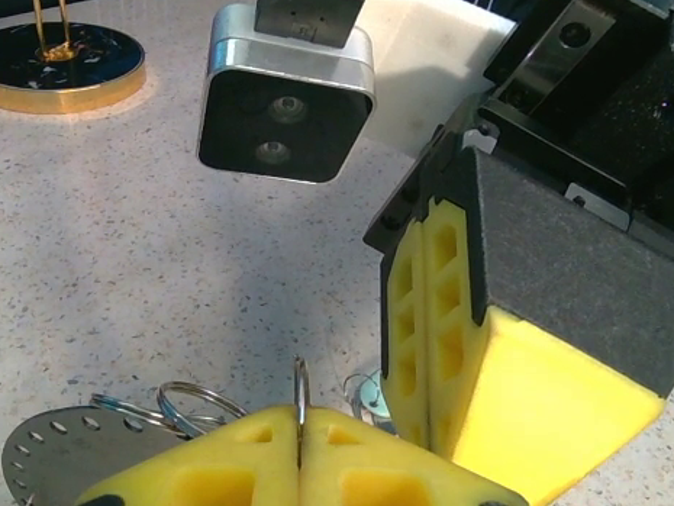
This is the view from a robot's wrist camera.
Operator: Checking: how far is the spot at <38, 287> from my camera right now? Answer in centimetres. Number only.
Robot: 30
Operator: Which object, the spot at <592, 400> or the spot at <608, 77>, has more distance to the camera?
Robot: spot at <608, 77>
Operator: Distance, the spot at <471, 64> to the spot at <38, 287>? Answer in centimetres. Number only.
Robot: 27
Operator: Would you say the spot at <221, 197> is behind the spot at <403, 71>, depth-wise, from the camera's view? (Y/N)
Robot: Y
